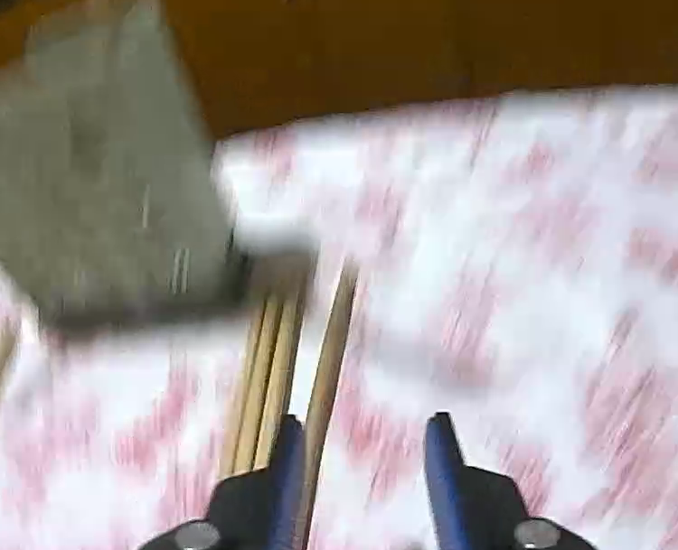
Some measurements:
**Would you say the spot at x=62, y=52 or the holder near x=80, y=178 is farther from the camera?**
The holder near x=80, y=178.

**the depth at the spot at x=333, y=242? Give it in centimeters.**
28.3 centimeters.

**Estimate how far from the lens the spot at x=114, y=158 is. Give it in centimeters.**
20.1 centimeters.

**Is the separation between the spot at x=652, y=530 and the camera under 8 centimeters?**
No.

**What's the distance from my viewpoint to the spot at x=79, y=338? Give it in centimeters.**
27.1 centimeters.

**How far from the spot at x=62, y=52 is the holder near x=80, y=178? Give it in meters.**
0.057 meters.

